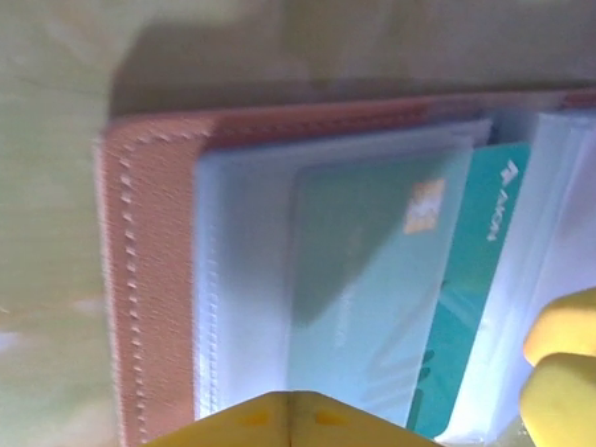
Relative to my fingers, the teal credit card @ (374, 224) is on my right.
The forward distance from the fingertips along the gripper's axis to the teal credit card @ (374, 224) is 1.5 cm.
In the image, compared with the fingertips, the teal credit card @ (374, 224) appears higher.
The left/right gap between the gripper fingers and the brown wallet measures 2.1 cm left.
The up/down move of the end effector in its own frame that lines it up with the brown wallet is 4.5 cm up.
